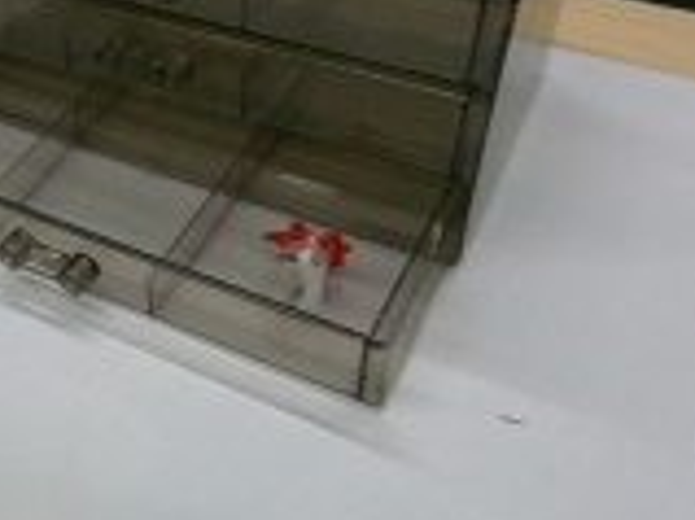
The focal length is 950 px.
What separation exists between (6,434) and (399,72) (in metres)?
0.160

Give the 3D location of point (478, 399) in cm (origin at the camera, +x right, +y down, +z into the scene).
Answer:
(3.7, 4.1, 29.7)

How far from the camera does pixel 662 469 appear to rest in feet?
0.937

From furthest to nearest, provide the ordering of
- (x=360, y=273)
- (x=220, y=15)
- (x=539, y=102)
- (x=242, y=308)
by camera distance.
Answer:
(x=539, y=102), (x=360, y=273), (x=220, y=15), (x=242, y=308)

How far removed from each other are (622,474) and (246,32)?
0.170 metres

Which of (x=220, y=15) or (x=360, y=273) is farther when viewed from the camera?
(x=360, y=273)

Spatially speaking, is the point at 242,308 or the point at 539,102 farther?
the point at 539,102

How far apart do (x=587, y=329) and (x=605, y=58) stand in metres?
0.161

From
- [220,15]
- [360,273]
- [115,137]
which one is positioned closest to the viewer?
[220,15]

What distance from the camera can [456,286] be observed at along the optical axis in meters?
0.330

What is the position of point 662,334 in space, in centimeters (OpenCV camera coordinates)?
(9.5, 2.3, 32.2)

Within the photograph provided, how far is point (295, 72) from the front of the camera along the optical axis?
0.306 m

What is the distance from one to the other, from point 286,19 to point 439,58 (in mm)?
48

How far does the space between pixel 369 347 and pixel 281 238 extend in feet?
0.197

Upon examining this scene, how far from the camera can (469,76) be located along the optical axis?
0.937 feet

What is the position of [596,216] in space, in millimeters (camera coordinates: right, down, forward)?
(85, -16, 361)

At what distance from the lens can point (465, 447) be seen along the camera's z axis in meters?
0.284

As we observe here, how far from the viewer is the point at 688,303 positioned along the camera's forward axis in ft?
1.090

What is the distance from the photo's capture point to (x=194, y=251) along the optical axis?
32.6 centimetres

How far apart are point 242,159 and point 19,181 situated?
0.086 meters

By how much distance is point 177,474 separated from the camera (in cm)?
26.7

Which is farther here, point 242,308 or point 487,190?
point 487,190

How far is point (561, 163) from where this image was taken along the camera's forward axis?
380mm
